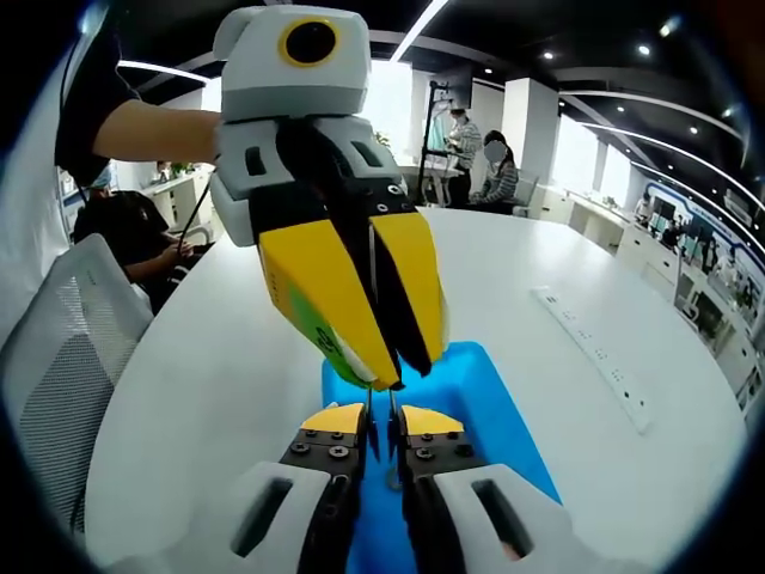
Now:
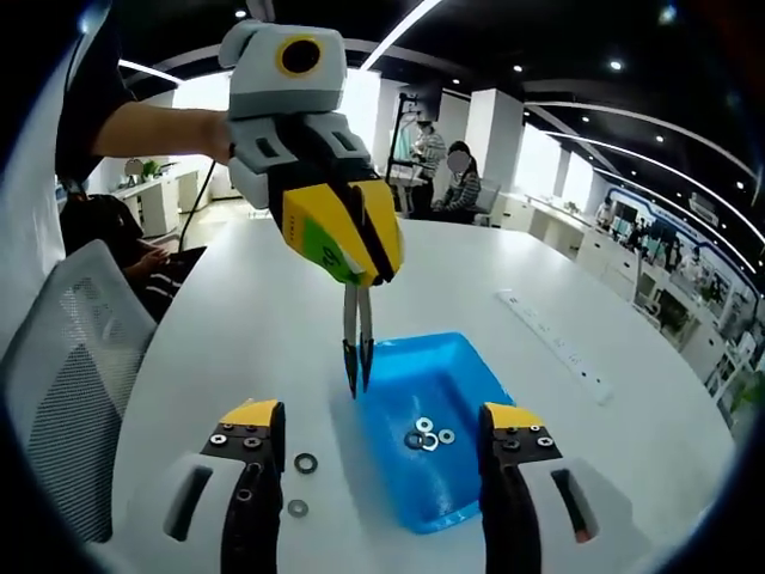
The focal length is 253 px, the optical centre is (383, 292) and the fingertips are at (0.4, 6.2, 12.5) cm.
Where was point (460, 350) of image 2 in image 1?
[476, 364]
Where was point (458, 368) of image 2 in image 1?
[470, 385]
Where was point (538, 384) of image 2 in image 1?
[573, 408]
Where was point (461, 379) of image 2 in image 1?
[475, 400]
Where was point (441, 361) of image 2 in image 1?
[453, 375]
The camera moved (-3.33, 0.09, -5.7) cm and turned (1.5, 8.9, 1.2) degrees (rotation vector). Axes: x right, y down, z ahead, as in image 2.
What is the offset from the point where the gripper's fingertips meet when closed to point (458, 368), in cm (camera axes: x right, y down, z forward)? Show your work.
Match in image 1: (470, 385)
Lens distortion: too large to triangulate
Depth by eye: about 25.2 cm
Right of the camera: about 7.9 cm
Down from the camera: about 8.1 cm
Offset = (right, down, depth) - fingertips = (7.9, 8.1, 25.2) - (0.4, 6.2, 12.5) = (7.5, 1.9, 12.7) cm
Is that point where the fingertips would close? no
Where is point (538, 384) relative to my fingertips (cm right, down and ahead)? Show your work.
Match in image 1: (573, 408)
Lens distortion: too large to triangulate
Depth by eye: about 26.5 cm
Right of the camera: about 19.8 cm
Down from the camera: about 11.7 cm
Offset = (right, down, depth) - fingertips = (19.8, 11.7, 26.5) - (0.4, 6.2, 12.5) = (19.4, 5.5, 14.0) cm
Is that point where the fingertips would close? no
